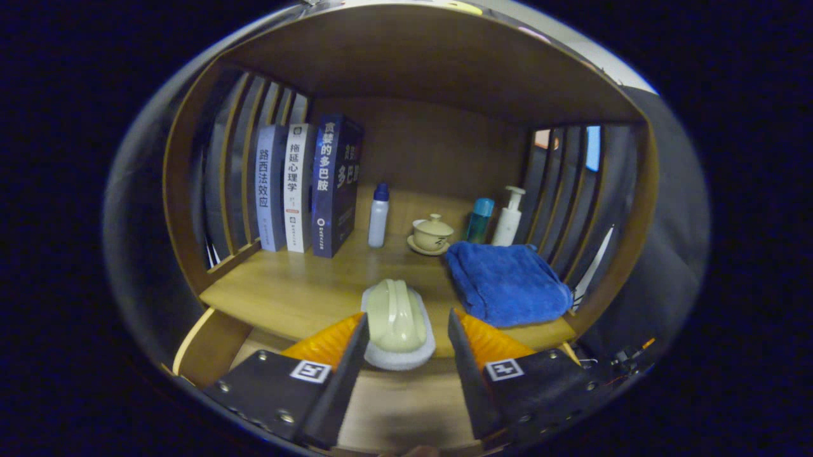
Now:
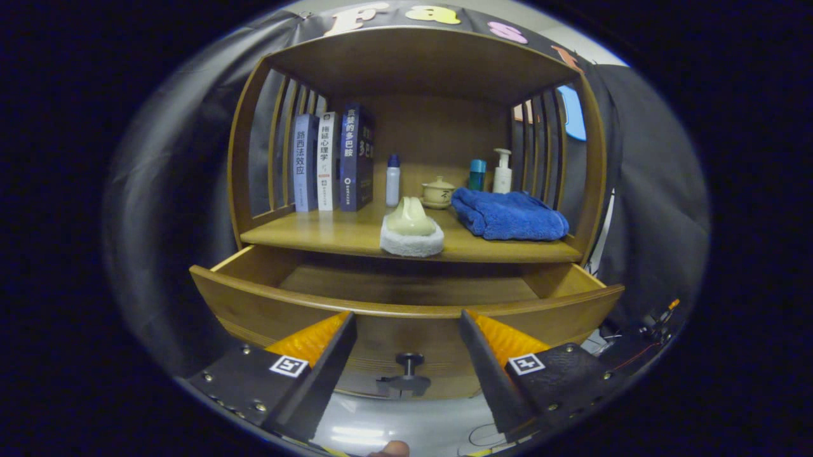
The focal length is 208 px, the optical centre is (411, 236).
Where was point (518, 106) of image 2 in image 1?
[544, 132]
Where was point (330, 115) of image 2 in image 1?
[302, 129]
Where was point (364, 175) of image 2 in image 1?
[343, 209]
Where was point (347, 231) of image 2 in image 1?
[321, 306]
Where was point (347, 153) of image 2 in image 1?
[320, 186]
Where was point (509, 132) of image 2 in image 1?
[526, 159]
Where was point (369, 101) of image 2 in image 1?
[361, 104]
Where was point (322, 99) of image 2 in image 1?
[302, 99]
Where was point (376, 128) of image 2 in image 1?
[364, 142]
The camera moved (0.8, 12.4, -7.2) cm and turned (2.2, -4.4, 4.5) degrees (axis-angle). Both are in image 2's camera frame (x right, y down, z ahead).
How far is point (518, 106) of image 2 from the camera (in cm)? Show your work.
In image 1: (544, 132)
Lens distortion: too large to triangulate
Estimated depth ≈ 40.8 cm
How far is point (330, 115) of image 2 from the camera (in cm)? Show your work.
In image 1: (302, 129)
Lens distortion: too large to triangulate
Estimated depth ≈ 34.1 cm
